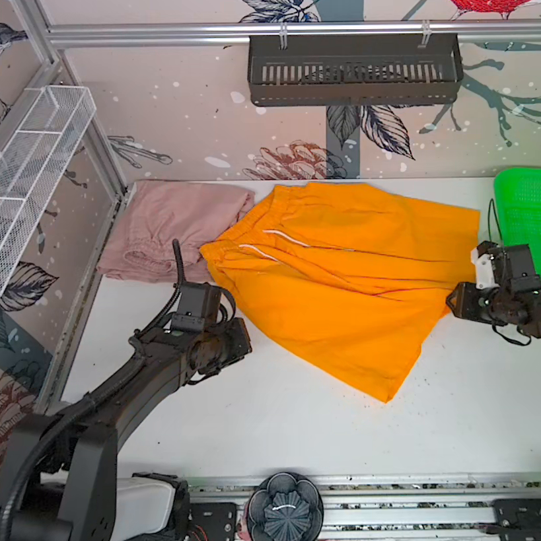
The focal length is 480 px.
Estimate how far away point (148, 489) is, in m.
0.599
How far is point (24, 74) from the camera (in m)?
0.927
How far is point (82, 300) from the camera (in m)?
1.073
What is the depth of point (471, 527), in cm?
75.4
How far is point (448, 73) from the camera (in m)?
0.941
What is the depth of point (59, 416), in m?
0.460
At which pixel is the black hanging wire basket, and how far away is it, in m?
(308, 70), 1.076 m
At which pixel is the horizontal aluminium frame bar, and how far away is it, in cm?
(262, 34), 91.6 cm
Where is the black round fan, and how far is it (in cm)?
(285, 510), 75.3 cm
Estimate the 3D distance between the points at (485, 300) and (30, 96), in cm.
90.1
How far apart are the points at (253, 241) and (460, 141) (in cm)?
56.5
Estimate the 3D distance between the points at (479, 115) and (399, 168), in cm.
23.5
